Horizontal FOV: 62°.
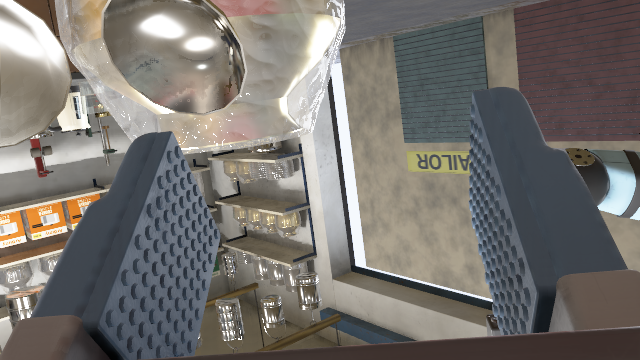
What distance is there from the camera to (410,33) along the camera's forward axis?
466.28 inches

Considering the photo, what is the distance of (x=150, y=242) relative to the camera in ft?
0.350

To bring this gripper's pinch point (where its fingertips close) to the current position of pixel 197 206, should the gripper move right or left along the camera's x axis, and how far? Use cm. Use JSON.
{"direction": "left", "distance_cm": 3.3}

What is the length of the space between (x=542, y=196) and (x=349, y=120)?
46.443 ft

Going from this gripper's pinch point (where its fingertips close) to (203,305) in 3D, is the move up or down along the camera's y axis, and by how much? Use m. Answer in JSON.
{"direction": "down", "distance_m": 0.033}

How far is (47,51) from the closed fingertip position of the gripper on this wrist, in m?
0.183

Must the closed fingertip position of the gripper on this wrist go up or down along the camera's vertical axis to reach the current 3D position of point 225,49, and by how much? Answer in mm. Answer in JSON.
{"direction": "up", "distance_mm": 62}

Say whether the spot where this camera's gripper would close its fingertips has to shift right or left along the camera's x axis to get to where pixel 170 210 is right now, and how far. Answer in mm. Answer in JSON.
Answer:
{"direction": "left", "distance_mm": 36}

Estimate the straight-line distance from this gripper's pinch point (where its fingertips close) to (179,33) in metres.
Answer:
0.167

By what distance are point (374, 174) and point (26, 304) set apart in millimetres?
11198

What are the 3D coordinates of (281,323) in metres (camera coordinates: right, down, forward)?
(-0.221, 0.823, 3.036)

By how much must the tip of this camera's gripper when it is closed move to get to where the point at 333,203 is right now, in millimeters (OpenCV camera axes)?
(100, 180, 3890)

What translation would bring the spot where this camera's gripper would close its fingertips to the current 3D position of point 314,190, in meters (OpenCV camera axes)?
(-0.044, 0.081, 3.861)

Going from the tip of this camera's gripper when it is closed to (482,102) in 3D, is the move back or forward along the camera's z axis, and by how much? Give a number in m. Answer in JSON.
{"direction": "back", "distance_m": 0.022}

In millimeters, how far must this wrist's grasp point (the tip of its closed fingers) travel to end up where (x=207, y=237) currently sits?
37

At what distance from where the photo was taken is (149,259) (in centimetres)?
10.4

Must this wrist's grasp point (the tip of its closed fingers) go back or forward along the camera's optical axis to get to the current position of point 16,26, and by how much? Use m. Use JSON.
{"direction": "forward", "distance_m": 0.105}

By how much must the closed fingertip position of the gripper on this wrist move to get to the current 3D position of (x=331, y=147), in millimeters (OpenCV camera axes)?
(84, -242, 3852)

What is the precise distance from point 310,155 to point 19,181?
7.916ft

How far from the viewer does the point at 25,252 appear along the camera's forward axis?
4312 mm
